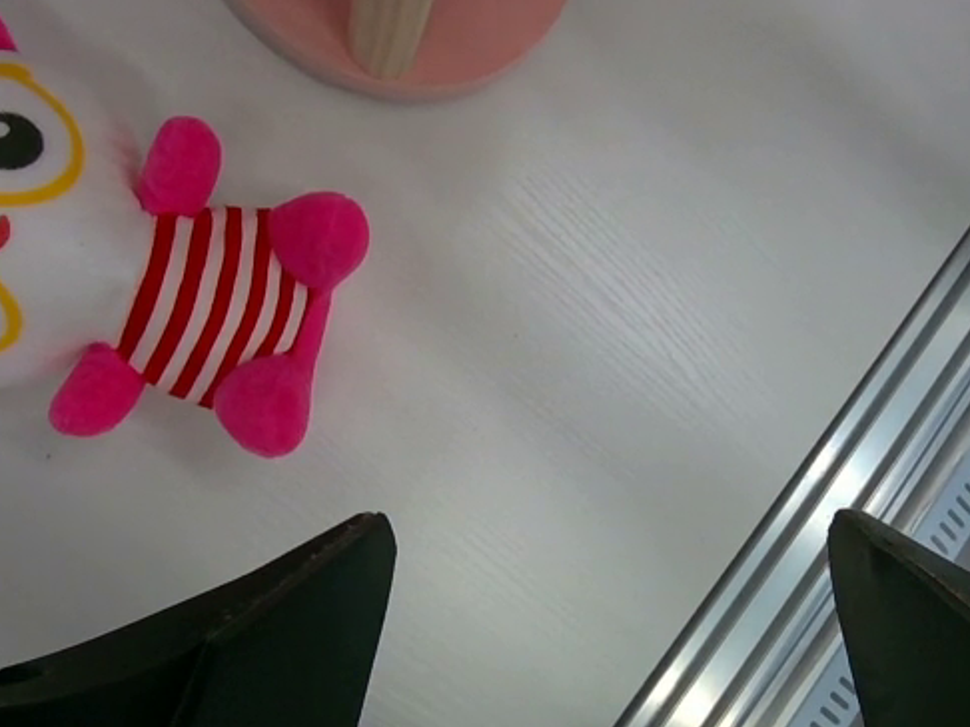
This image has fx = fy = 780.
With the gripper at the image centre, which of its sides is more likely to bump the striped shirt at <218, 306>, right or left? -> Left.
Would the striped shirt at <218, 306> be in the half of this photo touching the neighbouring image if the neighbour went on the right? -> No.
